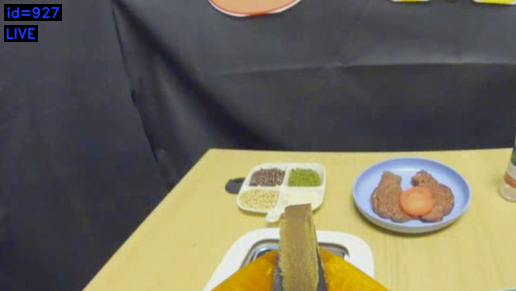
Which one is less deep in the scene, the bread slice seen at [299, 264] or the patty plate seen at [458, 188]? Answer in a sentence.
Comparing the bread slice seen at [299, 264] with the patty plate seen at [458, 188], the nearer to the camera is the bread slice.
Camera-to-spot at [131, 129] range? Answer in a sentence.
In this image, the depth of the spot at [131, 129] is roughly 0.848m.
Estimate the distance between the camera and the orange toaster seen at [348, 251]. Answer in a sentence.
The camera's distance to the orange toaster seen at [348, 251] comes out to 0.218m.
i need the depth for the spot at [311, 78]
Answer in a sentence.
Measured from the camera, the spot at [311, 78] is 0.730m away.
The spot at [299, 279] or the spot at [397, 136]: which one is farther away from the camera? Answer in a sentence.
Between the spot at [397, 136] and the spot at [299, 279], the one that lies farther from the camera is the spot at [397, 136].
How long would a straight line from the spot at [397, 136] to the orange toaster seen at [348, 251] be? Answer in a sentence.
Going straight from the spot at [397, 136] to the orange toaster seen at [348, 251] covers 0.602m.
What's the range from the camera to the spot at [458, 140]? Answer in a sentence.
Looking through the camera, the spot at [458, 140] is about 0.681m away.
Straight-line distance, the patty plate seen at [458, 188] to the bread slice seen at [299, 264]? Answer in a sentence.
The patty plate seen at [458, 188] and the bread slice seen at [299, 264] sit about 0.467m from each other.
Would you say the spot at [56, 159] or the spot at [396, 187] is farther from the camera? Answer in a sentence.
From the camera's viewpoint, the farther of the spot at [56, 159] and the spot at [396, 187] is the spot at [56, 159].
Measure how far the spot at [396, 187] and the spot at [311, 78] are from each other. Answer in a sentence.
The actual distance between the spot at [396, 187] and the spot at [311, 78] is close to 0.381m.
